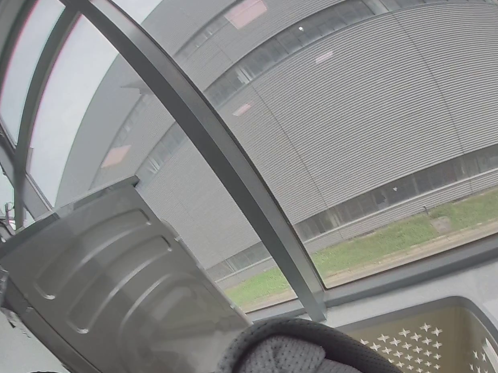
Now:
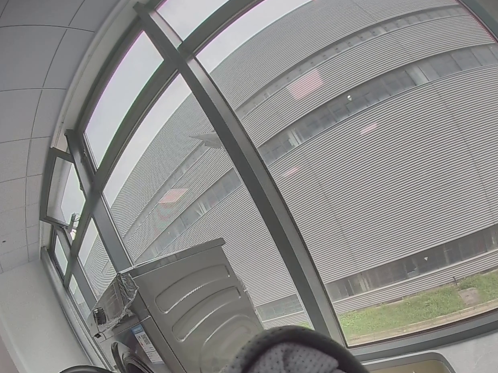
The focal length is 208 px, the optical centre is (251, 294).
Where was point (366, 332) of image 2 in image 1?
[341, 268]
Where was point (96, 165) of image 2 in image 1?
[15, 143]
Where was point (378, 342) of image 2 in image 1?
[358, 281]
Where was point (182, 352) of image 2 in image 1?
[89, 347]
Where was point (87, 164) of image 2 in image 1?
[6, 145]
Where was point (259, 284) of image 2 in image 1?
[210, 230]
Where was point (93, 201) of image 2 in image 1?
[20, 183]
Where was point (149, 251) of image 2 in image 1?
hidden
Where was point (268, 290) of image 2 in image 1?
[222, 236]
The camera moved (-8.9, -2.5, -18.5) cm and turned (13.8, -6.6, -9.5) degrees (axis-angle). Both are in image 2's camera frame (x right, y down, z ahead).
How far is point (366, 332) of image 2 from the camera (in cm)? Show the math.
Same point in image 1: (341, 268)
Lens distortion: too large to triangulate
Depth by eye ≈ 97.5 cm
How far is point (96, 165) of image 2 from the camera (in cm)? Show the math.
Same point in image 1: (15, 143)
Lens distortion: too large to triangulate
Depth by eye ≈ 149.7 cm
